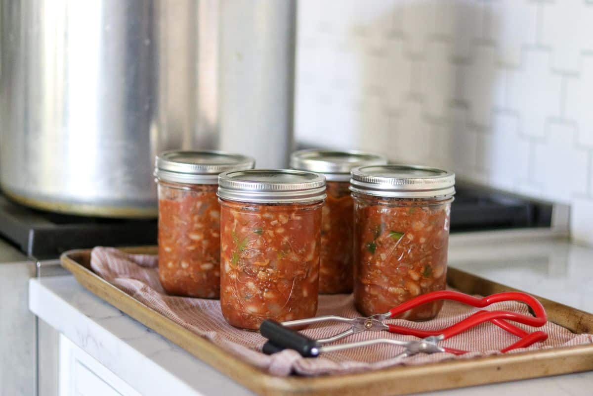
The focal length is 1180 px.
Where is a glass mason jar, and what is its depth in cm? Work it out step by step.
Pixel: (269, 245)
Endpoints: (257, 328), (274, 170)
Size in the image = √((274 − 257)² + (328 − 170)²) = 159 px
Actual size ≈ 13.2 cm
Distance from the camera = focal length × actual size / size in the image = 1180 × 13.2 / 159 = 98.0 cm
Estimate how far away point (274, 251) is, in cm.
96.7
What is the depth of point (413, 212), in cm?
100.4
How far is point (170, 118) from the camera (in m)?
1.213
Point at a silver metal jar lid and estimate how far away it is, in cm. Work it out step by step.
Pixel: (271, 186)
Endpoints: (219, 184), (324, 187)
Size in the image = √((324 − 219)² + (187 − 184)²) = 105 px
Actual size ≈ 8.7 cm
Distance from the camera = focal length × actual size / size in the image = 1180 × 8.7 / 105 = 97.8 cm
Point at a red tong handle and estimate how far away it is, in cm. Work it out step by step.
Pixel: (479, 316)
Endpoints: (389, 312), (545, 319)
Size in the image = √((545 − 389)² + (319 − 312)²) = 156 px
Actual size ≈ 13.2 cm
Distance from the camera = focal length × actual size / size in the image = 1180 × 13.2 / 156 = 99.8 cm
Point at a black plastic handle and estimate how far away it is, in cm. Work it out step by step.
Pixel: (287, 340)
Endpoints: (260, 330), (319, 351)
Size in the image = √((319 − 260)² + (351 − 330)²) = 63 px
Actual size ≈ 4.8 cm
Distance from the camera = focal length × actual size / size in the image = 1180 × 4.8 / 63 = 89.9 cm
